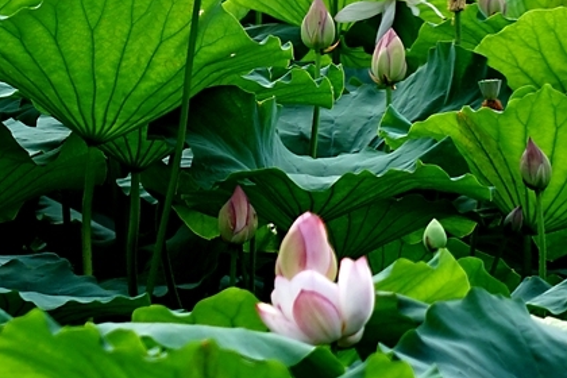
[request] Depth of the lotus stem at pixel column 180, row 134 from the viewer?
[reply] About 392.0 cm
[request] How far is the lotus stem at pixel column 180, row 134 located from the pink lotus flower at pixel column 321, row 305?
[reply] About 56.4 cm
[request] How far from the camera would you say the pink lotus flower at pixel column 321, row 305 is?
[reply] About 341.0 cm
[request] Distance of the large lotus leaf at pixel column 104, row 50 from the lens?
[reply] About 397.5 cm
